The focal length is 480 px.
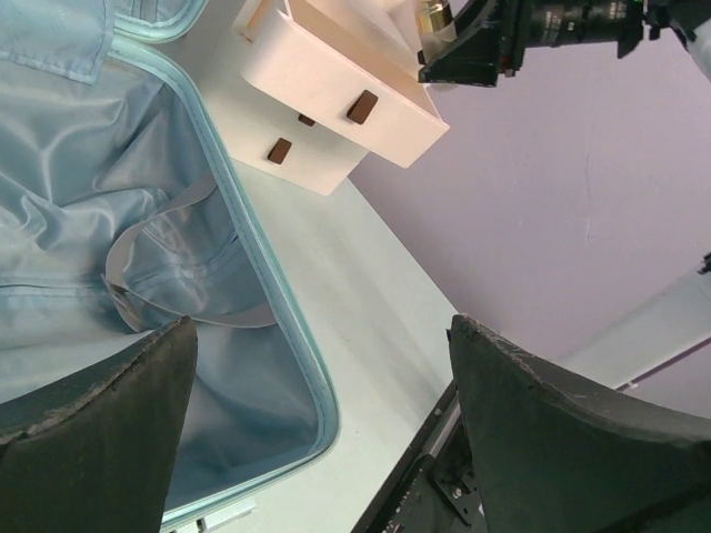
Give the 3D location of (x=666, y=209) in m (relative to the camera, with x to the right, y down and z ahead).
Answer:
(0.456, -0.084, 0.726)

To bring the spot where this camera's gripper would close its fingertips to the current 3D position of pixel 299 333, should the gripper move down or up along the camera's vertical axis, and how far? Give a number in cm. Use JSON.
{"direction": "down", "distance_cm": 3.4}

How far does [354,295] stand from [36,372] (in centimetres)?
41.3

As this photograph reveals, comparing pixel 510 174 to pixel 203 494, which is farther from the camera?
pixel 510 174

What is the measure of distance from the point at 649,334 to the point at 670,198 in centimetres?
34.7

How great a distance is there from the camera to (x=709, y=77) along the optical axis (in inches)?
17.11

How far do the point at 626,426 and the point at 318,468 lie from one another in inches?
16.89

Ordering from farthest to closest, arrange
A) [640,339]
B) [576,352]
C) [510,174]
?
[510,174] > [576,352] > [640,339]

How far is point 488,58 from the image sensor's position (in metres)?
0.489

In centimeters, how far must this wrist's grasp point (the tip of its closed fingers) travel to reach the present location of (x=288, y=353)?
22.9

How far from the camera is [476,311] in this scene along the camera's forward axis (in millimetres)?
904

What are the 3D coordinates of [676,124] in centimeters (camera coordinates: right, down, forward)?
(44.9, -19.9, 69.3)

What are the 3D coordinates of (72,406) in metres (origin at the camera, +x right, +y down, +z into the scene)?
(-0.048, 0.024, 0.078)

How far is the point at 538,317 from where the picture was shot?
0.854 meters

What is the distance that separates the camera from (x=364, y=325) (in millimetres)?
637

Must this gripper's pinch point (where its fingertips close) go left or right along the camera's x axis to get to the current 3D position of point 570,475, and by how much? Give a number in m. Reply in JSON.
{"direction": "right", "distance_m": 0.045}

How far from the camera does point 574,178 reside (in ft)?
2.527

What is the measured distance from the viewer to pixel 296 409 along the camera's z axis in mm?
353

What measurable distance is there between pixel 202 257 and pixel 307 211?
0.298m

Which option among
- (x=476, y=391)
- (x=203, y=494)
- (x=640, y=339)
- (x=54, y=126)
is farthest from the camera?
(x=640, y=339)

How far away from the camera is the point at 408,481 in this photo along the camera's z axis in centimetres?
52.2

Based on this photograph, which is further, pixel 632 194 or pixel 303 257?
pixel 632 194

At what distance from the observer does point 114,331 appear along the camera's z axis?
381 millimetres

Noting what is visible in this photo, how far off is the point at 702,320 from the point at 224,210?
0.440 metres

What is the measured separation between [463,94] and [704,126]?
0.339m

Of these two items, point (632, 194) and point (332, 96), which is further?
point (632, 194)

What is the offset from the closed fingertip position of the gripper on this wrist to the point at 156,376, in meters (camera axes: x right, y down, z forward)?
(-0.037, 0.008, -0.039)
